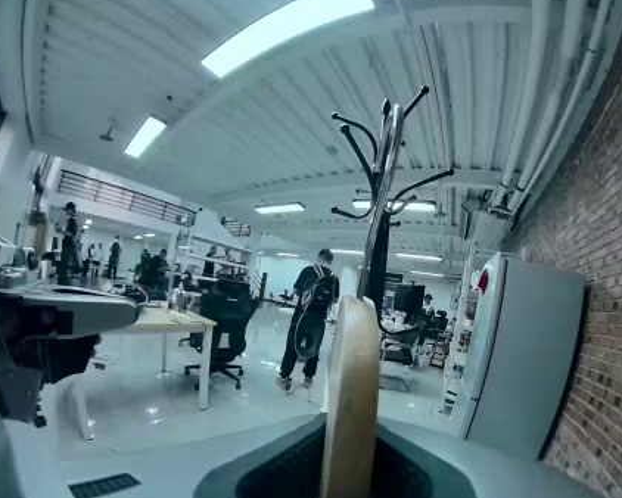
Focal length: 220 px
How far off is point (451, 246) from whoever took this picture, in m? Depth: 4.03 metres.
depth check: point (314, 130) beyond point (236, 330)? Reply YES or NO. YES.
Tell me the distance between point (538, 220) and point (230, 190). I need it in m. roughly 5.14 metres
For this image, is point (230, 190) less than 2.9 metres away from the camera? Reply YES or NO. NO.
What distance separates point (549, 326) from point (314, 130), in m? About 2.82 metres, straight-line.
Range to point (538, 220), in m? Somewhere near 1.72 metres.
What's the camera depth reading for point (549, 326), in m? 0.74 metres.
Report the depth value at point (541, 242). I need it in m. Close to 1.56 metres.
